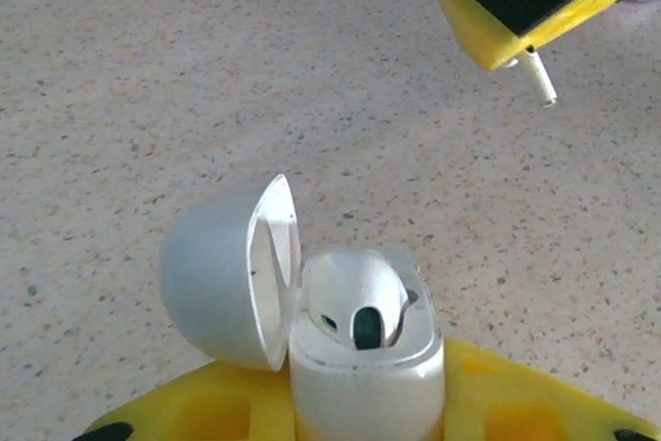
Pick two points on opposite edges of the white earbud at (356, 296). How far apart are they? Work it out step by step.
Physical span ≈ 1.3 cm
Opposite edges: (347, 250), (367, 349)
Span in the image = sqrt((367 - 347)^2 + (349 - 250)^2) = 101 px
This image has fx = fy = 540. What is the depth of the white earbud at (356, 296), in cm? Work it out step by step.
Depth = focal length * physical span / span in the image = 540 * 1.3 / 101 = 7.0 cm
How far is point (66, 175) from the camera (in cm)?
26.1
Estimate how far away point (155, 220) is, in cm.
24.5
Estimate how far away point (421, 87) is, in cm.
31.7
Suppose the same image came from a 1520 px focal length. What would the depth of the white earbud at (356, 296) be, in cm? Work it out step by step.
Depth = focal length * physical span / span in the image = 1520 * 1.3 / 101 = 19.6 cm
